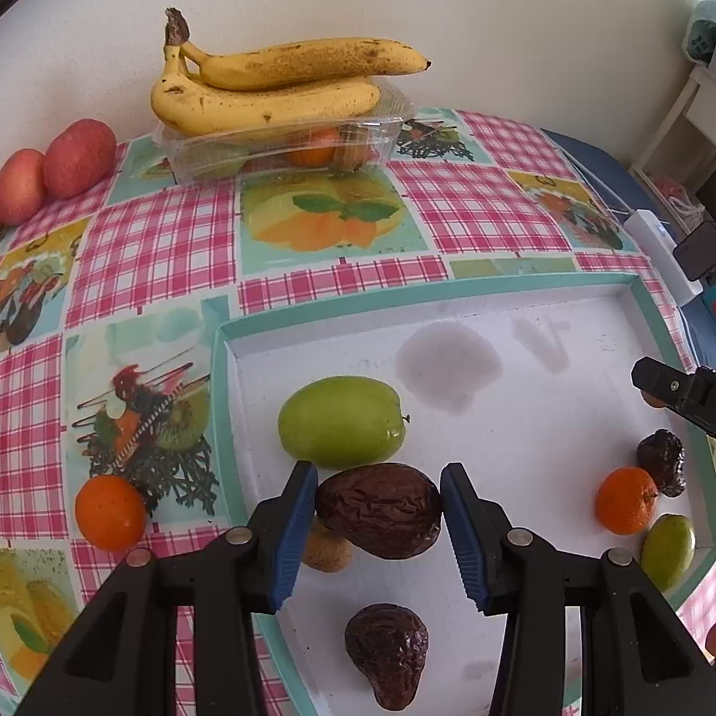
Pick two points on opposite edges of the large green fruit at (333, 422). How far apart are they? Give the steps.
Physical size ≈ 4.8 cm
Edge pixels: (279, 432), (400, 411)
Size in pixels = √((400 − 279)² + (432 − 411)²) = 123 px
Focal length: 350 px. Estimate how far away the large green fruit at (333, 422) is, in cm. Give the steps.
Distance from the camera = focal length × physical size / size in pixels = 350 × 4.8 / 123 = 13.7 cm
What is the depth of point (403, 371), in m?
0.176
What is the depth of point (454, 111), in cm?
31.3
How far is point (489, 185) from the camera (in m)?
0.259
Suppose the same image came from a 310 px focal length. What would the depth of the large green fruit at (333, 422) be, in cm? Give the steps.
Distance from the camera = focal length × physical size / size in pixels = 310 × 4.8 / 123 = 12.1 cm
